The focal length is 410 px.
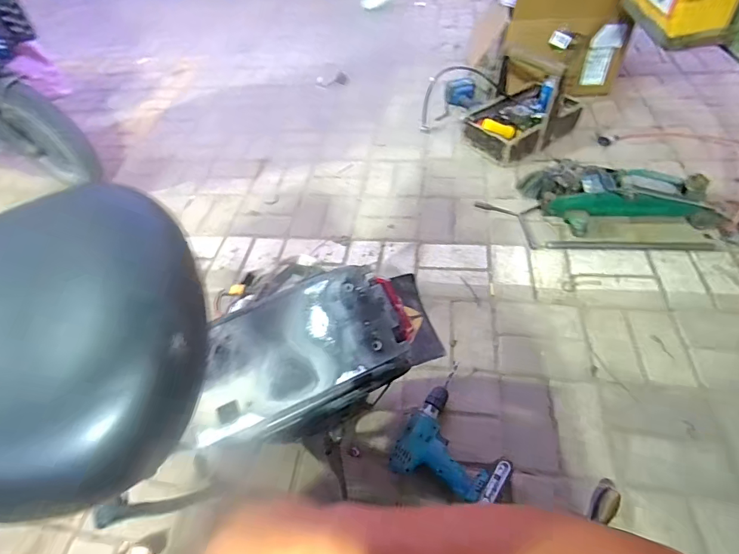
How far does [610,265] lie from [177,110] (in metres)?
1.739

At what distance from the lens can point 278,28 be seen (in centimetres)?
233.0

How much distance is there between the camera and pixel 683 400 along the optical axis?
0.777 meters

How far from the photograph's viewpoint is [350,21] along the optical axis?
2.282 metres

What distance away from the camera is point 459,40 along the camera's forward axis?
2117 millimetres

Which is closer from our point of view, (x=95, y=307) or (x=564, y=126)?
(x=95, y=307)

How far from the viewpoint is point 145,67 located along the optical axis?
2.113 m

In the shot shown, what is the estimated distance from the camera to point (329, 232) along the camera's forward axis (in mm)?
1230

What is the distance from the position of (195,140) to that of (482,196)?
3.797 ft

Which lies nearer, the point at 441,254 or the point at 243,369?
the point at 243,369

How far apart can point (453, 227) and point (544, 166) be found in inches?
15.88

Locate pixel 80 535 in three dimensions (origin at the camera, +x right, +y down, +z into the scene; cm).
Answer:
(-54.9, 49.1, 77.1)

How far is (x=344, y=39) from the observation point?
215.1 cm

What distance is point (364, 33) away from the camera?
2169 millimetres

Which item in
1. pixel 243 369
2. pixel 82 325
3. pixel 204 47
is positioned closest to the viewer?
pixel 82 325

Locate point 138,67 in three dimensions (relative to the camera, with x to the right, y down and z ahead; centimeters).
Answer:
(-120.9, -110.0, 212.7)

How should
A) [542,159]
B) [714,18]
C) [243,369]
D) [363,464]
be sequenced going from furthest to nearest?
[542,159] > [714,18] > [363,464] > [243,369]

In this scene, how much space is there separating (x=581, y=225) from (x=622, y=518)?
68.1cm

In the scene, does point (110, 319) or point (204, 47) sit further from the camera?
point (204, 47)

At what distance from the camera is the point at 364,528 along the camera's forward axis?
0.968 feet

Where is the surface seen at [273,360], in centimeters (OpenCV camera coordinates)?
(-11.6, 10.0, 48.9)

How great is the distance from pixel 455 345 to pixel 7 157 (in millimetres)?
1635

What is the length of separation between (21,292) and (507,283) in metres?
0.977
